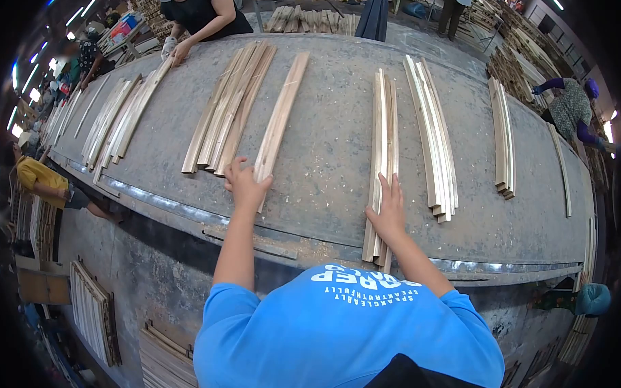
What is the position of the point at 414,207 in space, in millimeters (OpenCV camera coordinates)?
(292, 38, 537)

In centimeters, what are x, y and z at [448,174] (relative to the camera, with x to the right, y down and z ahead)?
(39.6, -5.5, 50.5)

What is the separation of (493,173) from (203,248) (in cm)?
170.1

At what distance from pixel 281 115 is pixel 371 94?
1.037 feet

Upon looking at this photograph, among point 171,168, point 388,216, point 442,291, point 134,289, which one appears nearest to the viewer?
point 442,291

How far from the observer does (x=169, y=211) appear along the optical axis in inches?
22.48

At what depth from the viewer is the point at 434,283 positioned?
13.57 inches

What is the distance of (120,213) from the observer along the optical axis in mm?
1360

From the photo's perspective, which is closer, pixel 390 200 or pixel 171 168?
pixel 390 200

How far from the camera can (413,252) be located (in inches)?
15.65

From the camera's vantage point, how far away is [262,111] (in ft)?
2.086

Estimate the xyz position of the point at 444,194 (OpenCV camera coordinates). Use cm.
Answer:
(37.2, 0.3, 49.3)

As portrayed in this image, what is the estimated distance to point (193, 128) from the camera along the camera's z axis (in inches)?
25.56

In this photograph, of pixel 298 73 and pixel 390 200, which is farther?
pixel 298 73

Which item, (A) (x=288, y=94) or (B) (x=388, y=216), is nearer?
(B) (x=388, y=216)

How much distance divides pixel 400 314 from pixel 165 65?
1.230 m

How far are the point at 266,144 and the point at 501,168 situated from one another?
2.679 feet

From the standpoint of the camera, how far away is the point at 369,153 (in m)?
0.576

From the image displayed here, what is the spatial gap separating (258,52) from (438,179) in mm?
790

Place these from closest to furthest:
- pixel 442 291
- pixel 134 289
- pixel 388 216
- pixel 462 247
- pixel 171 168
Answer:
pixel 442 291 → pixel 388 216 → pixel 462 247 → pixel 171 168 → pixel 134 289

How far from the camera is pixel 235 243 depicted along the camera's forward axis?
40.8 cm

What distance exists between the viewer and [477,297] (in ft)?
3.872

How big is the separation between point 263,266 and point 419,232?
1081 mm
